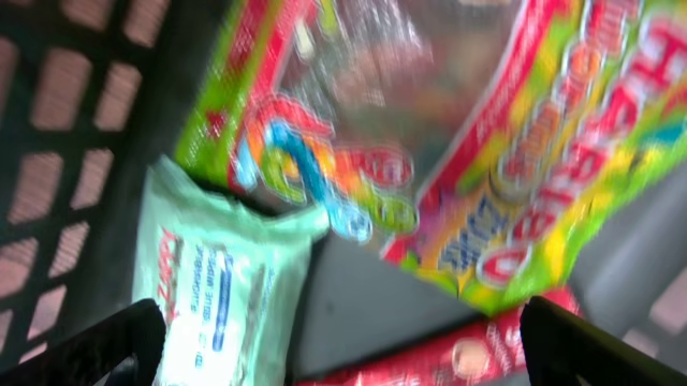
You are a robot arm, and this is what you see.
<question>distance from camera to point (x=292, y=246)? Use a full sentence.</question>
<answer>In camera coordinates, point (x=292, y=246) has a depth of 0.138 metres.</answer>
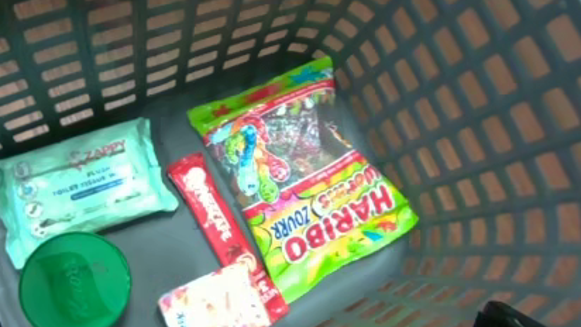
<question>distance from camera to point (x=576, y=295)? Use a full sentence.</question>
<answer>In camera coordinates, point (x=576, y=295) has a depth of 0.258 metres.</answer>
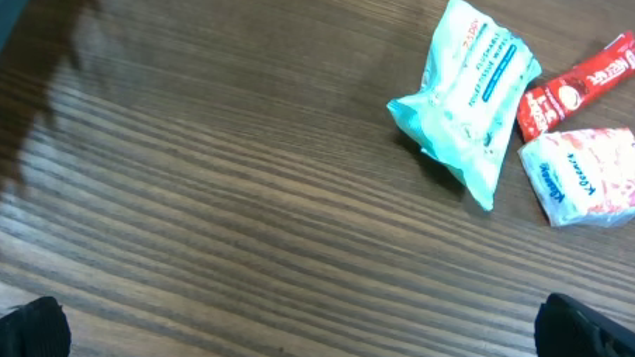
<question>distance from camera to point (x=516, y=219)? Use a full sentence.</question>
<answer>In camera coordinates, point (x=516, y=219) has a depth of 0.284 metres.</answer>
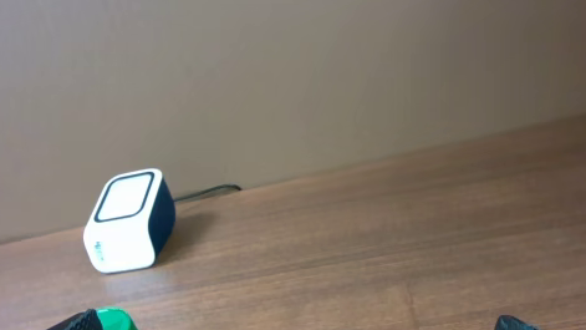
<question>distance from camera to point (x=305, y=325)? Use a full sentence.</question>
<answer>In camera coordinates, point (x=305, y=325) has a depth of 0.349 metres.</answer>
